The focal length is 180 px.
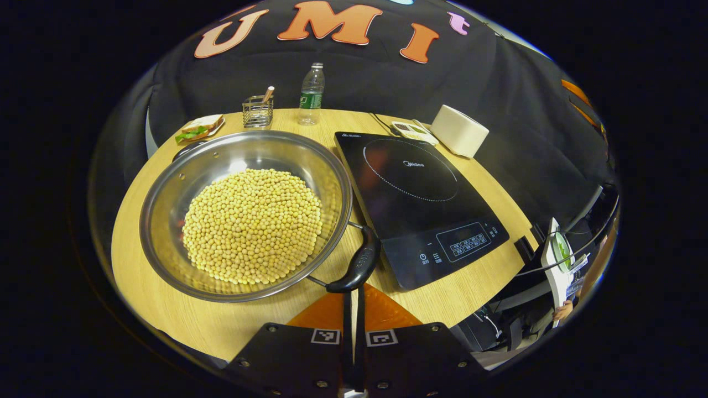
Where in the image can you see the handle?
(357, 265)

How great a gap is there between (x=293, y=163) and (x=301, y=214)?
0.101 metres

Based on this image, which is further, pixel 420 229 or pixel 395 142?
pixel 395 142

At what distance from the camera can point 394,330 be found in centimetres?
6.5

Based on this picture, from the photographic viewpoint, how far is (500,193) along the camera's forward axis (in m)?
0.458

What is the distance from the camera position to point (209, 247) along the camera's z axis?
0.522 feet

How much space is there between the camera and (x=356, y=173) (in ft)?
0.865

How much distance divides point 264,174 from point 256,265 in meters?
0.161

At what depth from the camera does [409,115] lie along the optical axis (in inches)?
29.90

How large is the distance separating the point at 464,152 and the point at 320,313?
666 mm

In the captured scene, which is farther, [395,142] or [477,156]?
[477,156]

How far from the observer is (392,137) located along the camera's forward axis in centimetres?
38.3

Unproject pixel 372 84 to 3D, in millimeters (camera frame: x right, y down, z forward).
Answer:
(82, -567, 594)

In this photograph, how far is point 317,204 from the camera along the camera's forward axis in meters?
0.238

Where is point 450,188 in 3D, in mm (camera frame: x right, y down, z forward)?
(182, -28, 295)

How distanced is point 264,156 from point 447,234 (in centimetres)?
31.6

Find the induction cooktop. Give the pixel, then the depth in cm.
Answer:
(412, 199), 25.1 cm

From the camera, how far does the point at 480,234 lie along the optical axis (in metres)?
0.232

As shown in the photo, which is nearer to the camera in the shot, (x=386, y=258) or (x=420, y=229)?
(x=386, y=258)
